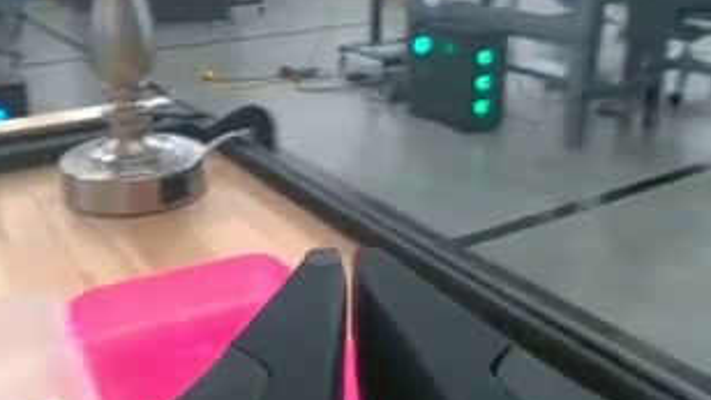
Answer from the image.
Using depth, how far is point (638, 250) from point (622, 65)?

1.42 m

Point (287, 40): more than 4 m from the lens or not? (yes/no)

yes

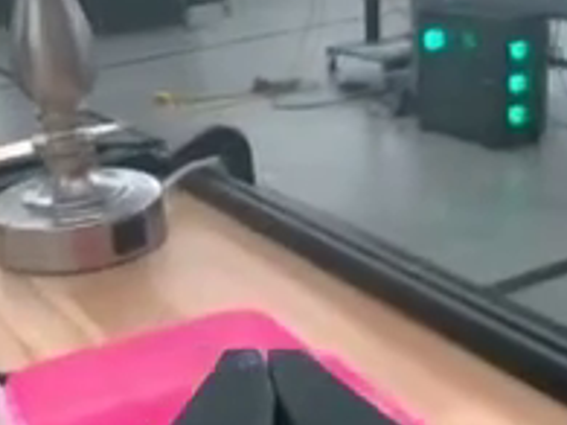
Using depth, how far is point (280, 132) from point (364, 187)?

0.77 m

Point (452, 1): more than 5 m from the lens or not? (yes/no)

no

